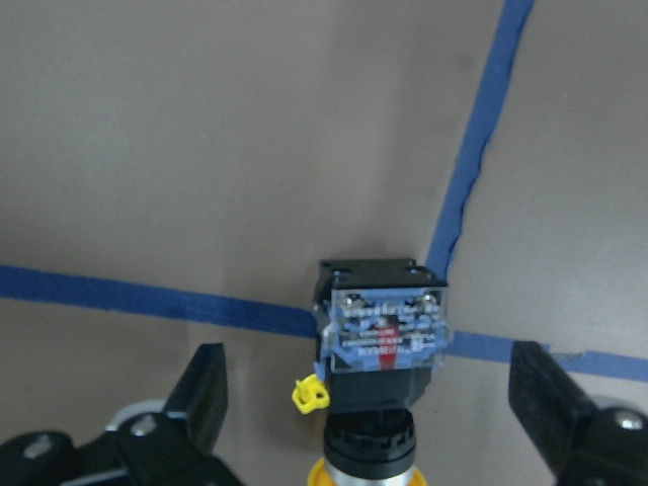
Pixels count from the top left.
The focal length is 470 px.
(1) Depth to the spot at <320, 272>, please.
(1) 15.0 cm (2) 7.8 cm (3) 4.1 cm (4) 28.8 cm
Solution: (1)
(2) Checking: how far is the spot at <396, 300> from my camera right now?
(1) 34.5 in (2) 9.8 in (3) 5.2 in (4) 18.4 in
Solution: (3)
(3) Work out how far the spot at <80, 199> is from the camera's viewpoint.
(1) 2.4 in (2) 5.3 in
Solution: (2)
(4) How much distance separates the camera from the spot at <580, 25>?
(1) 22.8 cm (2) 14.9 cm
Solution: (2)
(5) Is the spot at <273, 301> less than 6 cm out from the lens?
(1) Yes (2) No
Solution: (2)
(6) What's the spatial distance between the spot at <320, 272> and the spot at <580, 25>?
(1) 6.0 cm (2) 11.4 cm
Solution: (2)
